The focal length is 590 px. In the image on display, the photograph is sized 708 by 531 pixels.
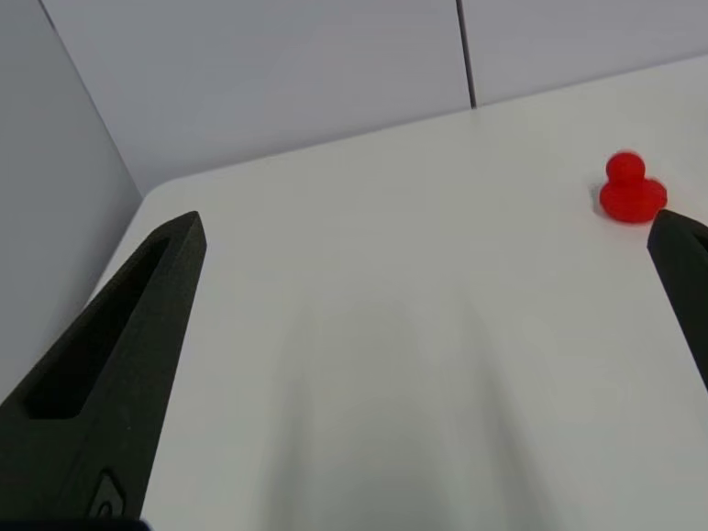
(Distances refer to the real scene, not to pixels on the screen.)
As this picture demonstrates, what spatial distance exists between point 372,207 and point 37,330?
11.15 inches

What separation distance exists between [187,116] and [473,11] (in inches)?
12.90

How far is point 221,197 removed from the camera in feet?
2.035

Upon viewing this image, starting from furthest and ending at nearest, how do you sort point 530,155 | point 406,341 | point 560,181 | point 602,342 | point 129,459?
point 530,155, point 560,181, point 406,341, point 602,342, point 129,459

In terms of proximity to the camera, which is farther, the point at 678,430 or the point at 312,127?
the point at 312,127

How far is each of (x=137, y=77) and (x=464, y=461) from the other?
0.532m

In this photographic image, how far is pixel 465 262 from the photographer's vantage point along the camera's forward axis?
42.9cm

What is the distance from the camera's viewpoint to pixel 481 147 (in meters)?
0.568

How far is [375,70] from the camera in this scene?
2.069 ft

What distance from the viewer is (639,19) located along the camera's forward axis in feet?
1.963

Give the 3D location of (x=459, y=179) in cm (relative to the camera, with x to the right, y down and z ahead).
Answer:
(9.5, -7.8, 52.9)

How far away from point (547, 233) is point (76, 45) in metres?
0.502

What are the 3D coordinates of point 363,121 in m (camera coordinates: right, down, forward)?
(0.012, -0.162, 0.665)

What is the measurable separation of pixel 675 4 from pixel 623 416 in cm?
50.1

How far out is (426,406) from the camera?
33.1 cm

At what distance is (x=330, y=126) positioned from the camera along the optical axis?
0.669 meters

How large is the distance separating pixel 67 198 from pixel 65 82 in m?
0.130

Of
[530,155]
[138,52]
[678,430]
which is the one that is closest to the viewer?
[678,430]

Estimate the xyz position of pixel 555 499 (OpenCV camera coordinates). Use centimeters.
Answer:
(9.3, 10.8, 26.8)

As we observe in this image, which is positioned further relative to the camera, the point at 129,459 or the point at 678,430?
the point at 678,430

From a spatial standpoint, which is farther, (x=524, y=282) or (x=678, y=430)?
(x=524, y=282)

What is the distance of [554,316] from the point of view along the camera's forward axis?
14.17 inches

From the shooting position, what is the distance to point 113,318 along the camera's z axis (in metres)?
0.096
